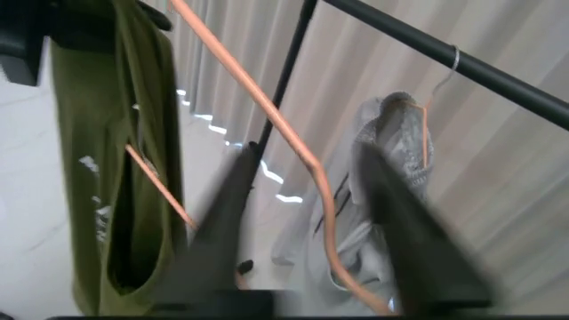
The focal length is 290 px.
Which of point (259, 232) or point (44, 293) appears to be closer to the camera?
point (44, 293)

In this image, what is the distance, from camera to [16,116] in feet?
4.774

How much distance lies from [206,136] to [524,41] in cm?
161.4

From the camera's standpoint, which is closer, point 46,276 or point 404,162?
point 404,162

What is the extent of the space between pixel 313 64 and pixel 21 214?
1.362 m

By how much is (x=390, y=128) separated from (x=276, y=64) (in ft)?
3.462

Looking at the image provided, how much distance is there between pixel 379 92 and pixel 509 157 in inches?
18.94

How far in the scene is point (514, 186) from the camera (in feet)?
2.806

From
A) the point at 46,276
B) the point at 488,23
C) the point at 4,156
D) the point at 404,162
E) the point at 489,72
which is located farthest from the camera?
the point at 4,156

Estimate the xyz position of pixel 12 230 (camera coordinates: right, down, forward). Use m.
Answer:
(-1.026, 0.269, 1.058)

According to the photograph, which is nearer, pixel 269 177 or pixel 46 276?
pixel 46 276

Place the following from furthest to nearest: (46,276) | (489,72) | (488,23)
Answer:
(46,276) → (488,23) → (489,72)

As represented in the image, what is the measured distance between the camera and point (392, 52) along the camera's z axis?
3.388ft

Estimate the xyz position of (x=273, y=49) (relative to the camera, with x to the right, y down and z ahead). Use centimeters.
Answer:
(-5.0, -55.4, 143.2)

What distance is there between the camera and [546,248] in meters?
0.836

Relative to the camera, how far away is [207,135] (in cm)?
188.7

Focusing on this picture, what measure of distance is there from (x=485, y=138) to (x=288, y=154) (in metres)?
0.922

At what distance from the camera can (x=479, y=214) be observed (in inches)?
37.38

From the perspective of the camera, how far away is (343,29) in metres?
1.156

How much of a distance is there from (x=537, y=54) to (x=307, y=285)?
0.819 meters

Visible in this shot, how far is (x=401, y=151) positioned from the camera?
0.463 meters

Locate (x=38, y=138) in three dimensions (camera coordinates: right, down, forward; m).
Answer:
(-1.228, -0.107, 1.406)

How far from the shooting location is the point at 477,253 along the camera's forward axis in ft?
3.223
